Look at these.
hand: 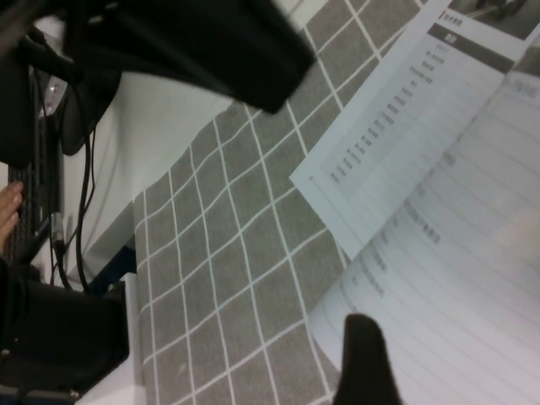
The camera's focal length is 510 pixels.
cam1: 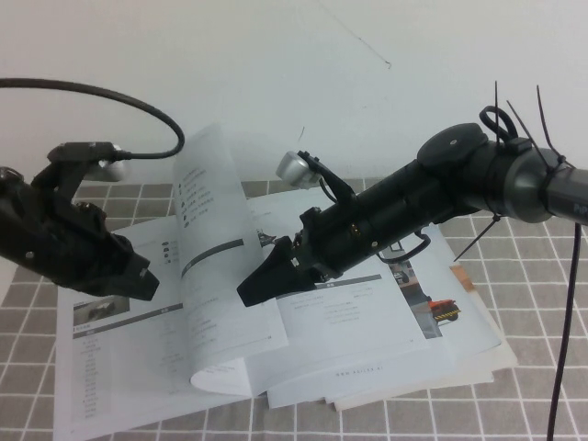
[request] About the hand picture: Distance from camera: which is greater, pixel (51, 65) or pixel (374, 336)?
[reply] pixel (51, 65)
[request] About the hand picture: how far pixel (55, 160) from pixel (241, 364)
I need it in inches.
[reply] 19.0
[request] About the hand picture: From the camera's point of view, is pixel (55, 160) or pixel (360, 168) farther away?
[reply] pixel (55, 160)
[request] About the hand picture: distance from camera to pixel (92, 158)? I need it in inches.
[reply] 25.3
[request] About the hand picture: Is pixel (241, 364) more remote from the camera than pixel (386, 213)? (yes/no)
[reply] yes
